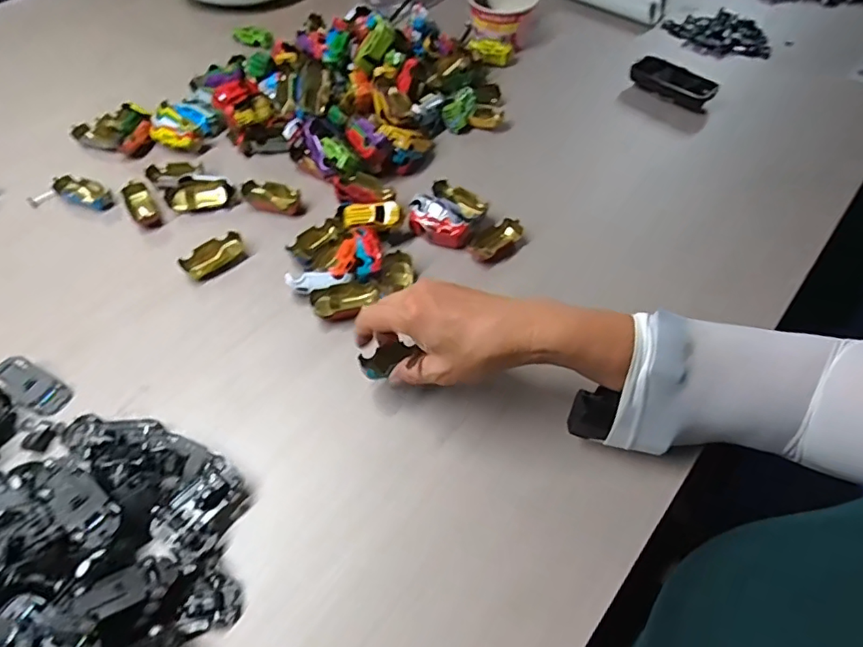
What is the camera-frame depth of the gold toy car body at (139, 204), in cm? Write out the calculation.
Opposite edges: (129, 181), (154, 228)
True size parallel to the image plane: about 5.9 cm
Size in the image = sqrt((154 - 129)^2 + (228 - 181)^2) = 53 px
Focal length: about 540 px
Distance from the camera = focal length * true size / size in the image = 540 * 5.9 / 53 = 60.1 cm
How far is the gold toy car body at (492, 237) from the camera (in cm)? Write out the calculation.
Opposite edges: (472, 256), (523, 227)
True size parallel to the image plane: about 6.0 cm
Size in the image = sqrt((523 - 472)^2 + (256 - 227)^2) = 59 px
Distance from the camera = focal length * true size / size in the image = 540 * 6.0 / 59 = 54.9 cm
